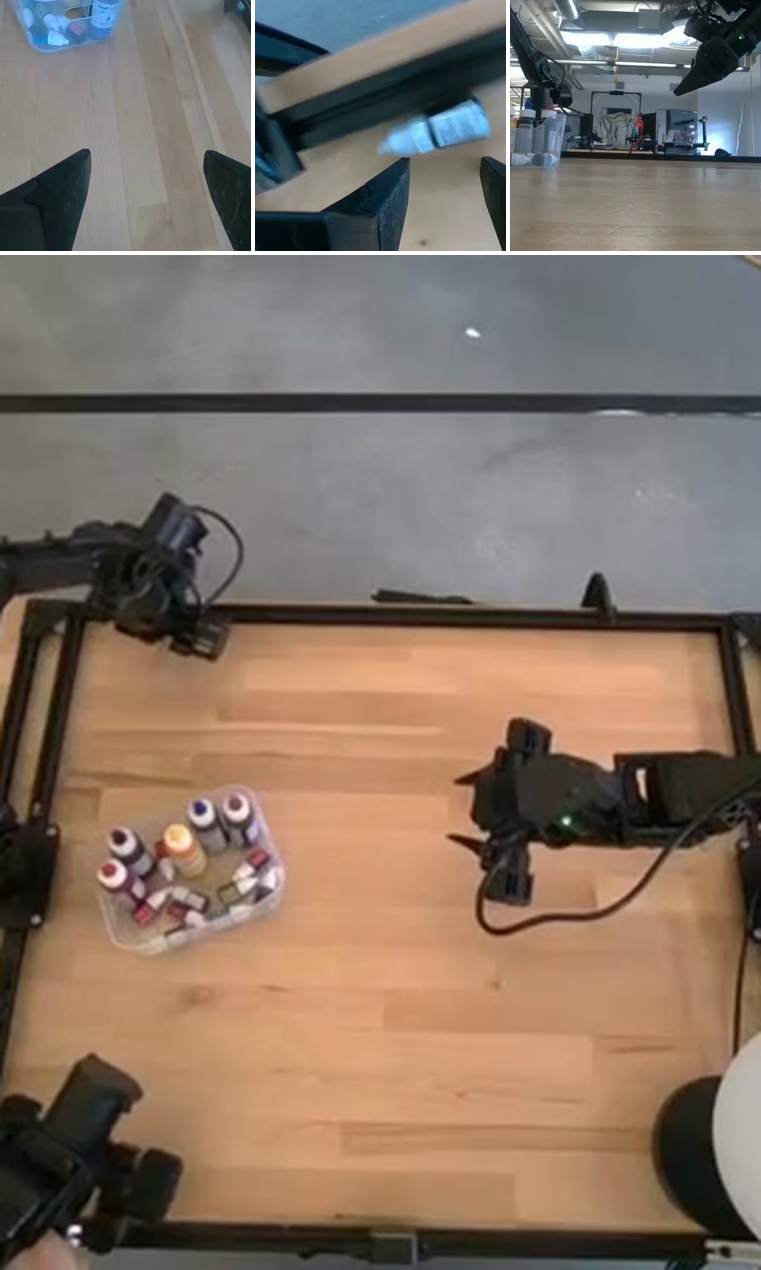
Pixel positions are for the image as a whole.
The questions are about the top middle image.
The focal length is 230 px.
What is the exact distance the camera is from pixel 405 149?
0.110m

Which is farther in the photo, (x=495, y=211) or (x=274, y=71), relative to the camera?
(x=274, y=71)

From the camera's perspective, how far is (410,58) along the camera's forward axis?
0.356 feet

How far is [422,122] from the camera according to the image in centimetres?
10.1

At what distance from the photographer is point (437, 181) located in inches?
4.42

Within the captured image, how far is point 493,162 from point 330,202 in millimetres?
89

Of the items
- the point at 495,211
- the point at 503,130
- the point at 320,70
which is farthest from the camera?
the point at 320,70

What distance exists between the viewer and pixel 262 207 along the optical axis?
14.1 centimetres

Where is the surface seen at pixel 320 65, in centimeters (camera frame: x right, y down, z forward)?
(-3.0, -3.0, 12.1)

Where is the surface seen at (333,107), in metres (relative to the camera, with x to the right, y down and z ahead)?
(-0.020, -0.008, 0.103)

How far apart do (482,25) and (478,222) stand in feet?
0.320

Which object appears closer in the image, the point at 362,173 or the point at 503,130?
the point at 503,130

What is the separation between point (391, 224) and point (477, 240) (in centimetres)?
6.8

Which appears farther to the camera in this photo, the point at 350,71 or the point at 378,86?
the point at 350,71

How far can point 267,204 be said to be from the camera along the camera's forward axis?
0.140 m

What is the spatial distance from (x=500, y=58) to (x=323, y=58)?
0.084 metres

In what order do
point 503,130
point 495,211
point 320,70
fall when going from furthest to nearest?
point 320,70 → point 503,130 → point 495,211

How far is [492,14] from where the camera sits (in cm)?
9.6

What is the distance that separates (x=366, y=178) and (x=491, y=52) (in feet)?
0.283

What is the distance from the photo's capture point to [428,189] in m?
0.114

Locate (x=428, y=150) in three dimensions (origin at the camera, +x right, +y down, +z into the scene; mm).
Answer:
(22, 11, 101)

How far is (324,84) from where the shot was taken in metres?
0.122

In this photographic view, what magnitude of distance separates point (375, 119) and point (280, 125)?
40 mm
